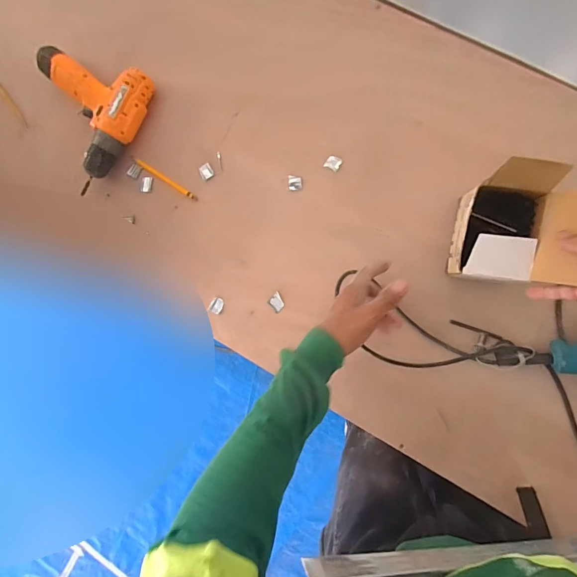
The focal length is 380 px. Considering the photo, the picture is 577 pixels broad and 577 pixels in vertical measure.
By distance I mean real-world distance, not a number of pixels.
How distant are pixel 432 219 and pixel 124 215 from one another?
502 mm

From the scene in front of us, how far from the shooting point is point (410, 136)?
0.586 meters

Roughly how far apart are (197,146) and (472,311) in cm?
51.3

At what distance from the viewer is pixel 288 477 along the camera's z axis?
41.9 cm

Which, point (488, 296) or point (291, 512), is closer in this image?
point (488, 296)

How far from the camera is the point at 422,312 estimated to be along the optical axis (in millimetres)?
587

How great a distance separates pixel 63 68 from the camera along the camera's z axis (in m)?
0.604

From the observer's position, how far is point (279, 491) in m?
0.406

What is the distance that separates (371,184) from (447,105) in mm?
161

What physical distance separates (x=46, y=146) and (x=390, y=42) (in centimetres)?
60.5

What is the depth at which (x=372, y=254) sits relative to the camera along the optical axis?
594mm

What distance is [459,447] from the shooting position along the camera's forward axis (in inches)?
23.24

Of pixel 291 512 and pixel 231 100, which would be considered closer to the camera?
pixel 231 100

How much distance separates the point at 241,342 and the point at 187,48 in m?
0.510

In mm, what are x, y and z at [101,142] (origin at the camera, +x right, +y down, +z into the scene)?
(-295, -231, 595)

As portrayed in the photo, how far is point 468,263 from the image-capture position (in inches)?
19.89

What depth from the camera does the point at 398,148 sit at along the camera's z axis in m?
0.588

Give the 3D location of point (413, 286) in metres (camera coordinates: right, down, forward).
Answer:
(0.193, -0.003, 0.582)

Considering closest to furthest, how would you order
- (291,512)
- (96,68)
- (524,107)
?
(524,107), (96,68), (291,512)

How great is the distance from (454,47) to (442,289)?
368mm

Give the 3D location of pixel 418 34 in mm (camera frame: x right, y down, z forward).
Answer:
(198, -388, 575)

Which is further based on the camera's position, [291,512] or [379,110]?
[291,512]

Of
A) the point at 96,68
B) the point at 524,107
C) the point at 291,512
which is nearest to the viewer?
the point at 524,107
